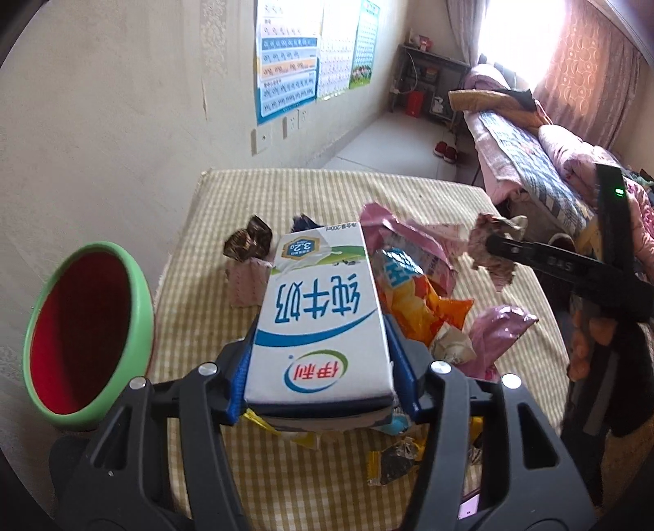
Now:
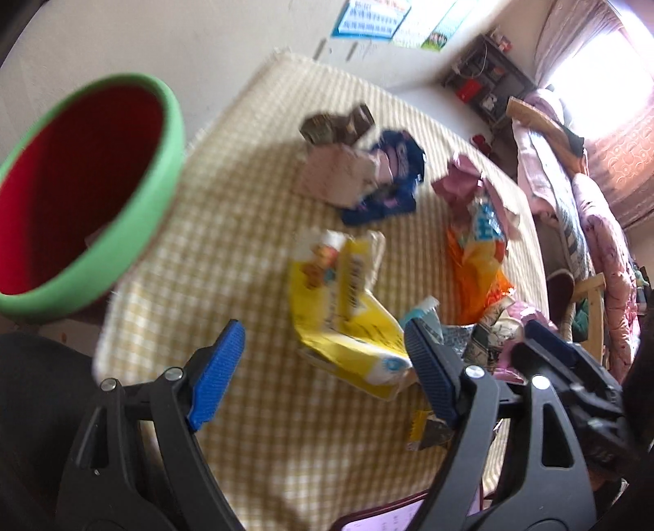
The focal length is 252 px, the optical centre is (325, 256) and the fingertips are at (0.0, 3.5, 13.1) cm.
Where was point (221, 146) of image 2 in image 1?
[176, 286]
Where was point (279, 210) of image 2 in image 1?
[225, 324]
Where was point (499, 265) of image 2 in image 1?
[422, 301]
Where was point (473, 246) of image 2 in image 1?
[391, 294]
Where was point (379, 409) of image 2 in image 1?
[342, 454]
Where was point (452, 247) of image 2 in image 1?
[381, 298]
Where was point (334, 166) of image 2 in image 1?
[253, 277]
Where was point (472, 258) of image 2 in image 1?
[395, 304]
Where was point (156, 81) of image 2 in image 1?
[114, 247]
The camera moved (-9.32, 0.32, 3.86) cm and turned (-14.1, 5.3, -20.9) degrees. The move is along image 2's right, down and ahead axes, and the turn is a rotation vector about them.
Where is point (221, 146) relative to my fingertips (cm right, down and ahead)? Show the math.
Same point in image 1: (176, 286)
Lens distortion: too large to triangulate
Depth ≈ 18.7 cm
Right of the camera ≈ -8.8 cm
Down from the camera ≈ -9.4 cm
Offset = (right, down, depth) - fingertips = (-8.8, -9.4, 18.7) - (0.0, 3.5, 13.1) = (-8.8, -12.9, 5.6) cm
Is that point where the fingertips would close? no
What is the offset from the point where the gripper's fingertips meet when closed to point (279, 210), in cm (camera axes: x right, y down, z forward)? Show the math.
Same point in image 1: (225, 324)
Lens distortion: too large to triangulate
Depth ≈ 18.5 cm
Right of the camera ≈ -3.5 cm
Down from the camera ≈ -3.5 cm
Offset = (right, down, depth) - fingertips = (-3.5, -3.5, 18.5) - (0.0, 3.5, 13.1) = (-3.5, -7.0, 5.4) cm
Is that point where the fingertips would close? no
